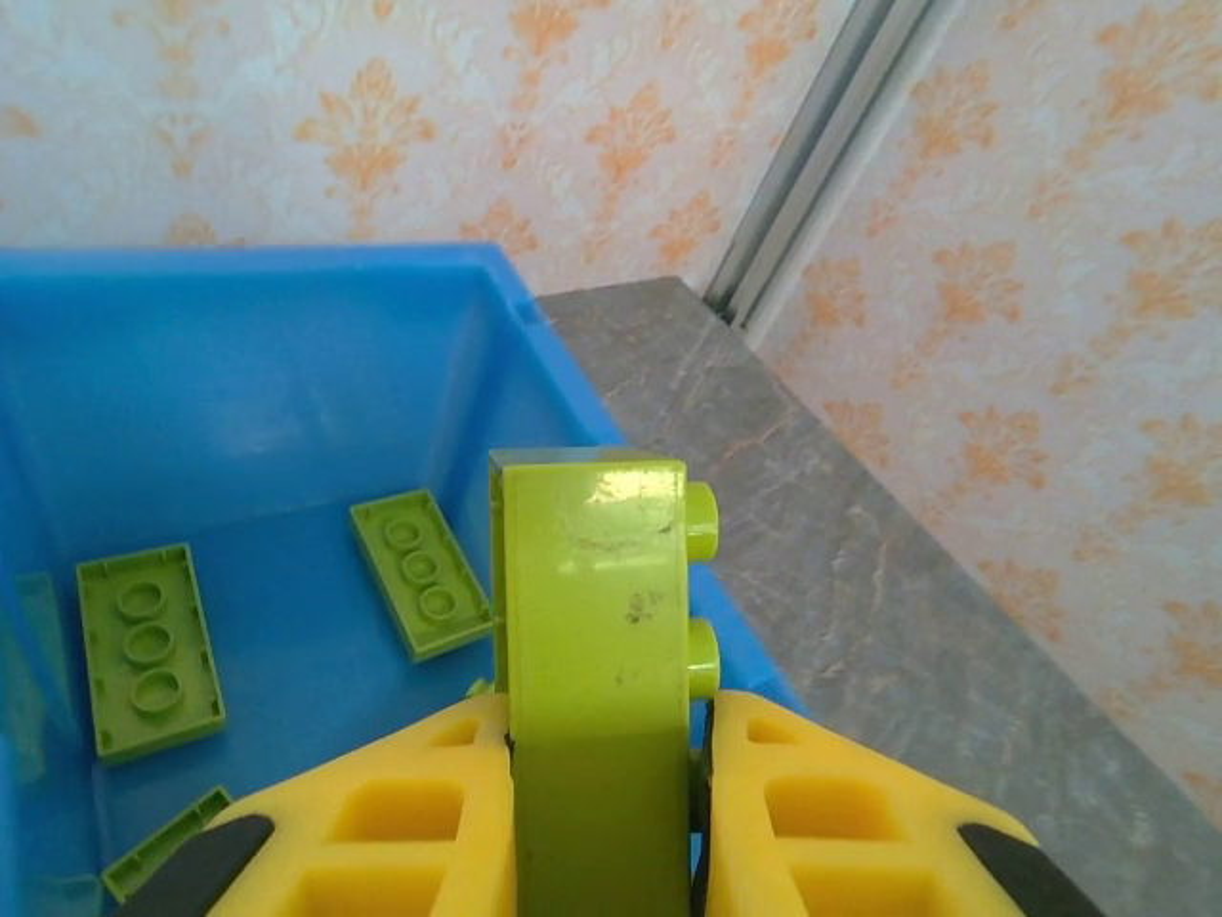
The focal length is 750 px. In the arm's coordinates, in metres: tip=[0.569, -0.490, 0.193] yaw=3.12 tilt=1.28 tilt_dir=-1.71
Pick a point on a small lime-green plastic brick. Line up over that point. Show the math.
Small lime-green plastic brick: at (422, 572)
Where the gripper would land: (611, 738)
Offset right in the image ≈ -0.020 m
Offset up in the image ≈ 0.126 m
Image right, in the arm's axes = (cos(yaw), sin(yaw)) = (cos(3.12), sin(3.12)) = (-1.000, 0.022)
Image up, in the arm's axes = (-sin(yaw), cos(yaw)) = (-0.022, -1.000)
Move = offset right × image right + offset up × image up = -0.020 × (-1.000, 0.022) + 0.126 × (-0.022, -1.000) = (0.017, -0.126) m
New position = tip + move = (0.569, -0.490) + (0.017, -0.126) = (0.586, -0.616) m
Distance to move = √(0.017² + (-0.126)²) = 0.127 m
Lined up to begin with (within 0.02 m)? 0.127 ≥ 0.02, so no
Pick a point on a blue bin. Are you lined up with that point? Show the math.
Blue bin: at (205, 400)
Where the gripper would land: (611, 738)
Offset right in the image ≈ -0.097 m
Offset up in the image ≈ 0.131 m
Image right, in the arm's axes = (cos(yaw), sin(yaw)) = (cos(3.12), sin(3.12)) = (-1.000, 0.022)
Image up, in the arm's axes = (-sin(yaw), cos(yaw)) = (-0.022, -1.000)
Move = offset right × image right + offset up × image up = -0.097 × (-1.000, 0.022) + 0.131 × (-0.022, -1.000) = (0.094, -0.133) m
New position = tip + move = (0.569, -0.490) + (0.094, -0.133) = (0.663, -0.623) m
Distance to move = √(0.094² + (-0.133)²) = 0.163 m
Lined up (within 0.02 m)? 0.163 ≥ 0.02, so no
